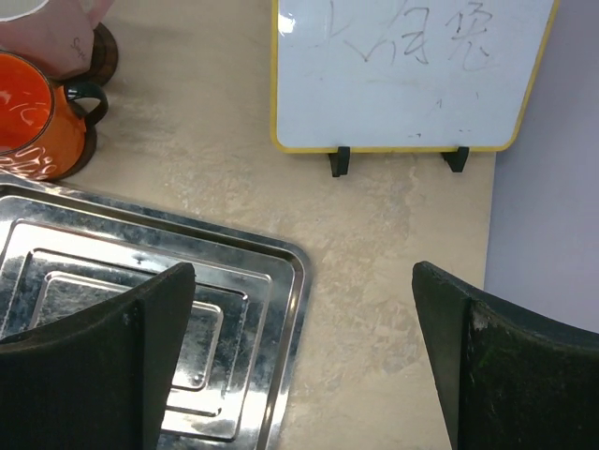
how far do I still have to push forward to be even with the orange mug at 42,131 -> Counting only the direction the gripper points, the orange mug at 42,131 is ahead of the jaw tips by 16 cm.
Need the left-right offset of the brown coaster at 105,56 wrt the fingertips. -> Centering the tool tip on the brown coaster at 105,56 calls for a sideways translation of 21 cm to the left.
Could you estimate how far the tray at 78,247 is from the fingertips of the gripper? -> The straight-line distance between the gripper tips and the tray at 78,247 is 32 cm.
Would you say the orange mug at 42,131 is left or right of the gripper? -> Aligning the TCP with the orange mug at 42,131 requires a shift to the left.
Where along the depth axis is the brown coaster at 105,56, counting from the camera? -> The depth of the brown coaster at 105,56 is 39 cm.
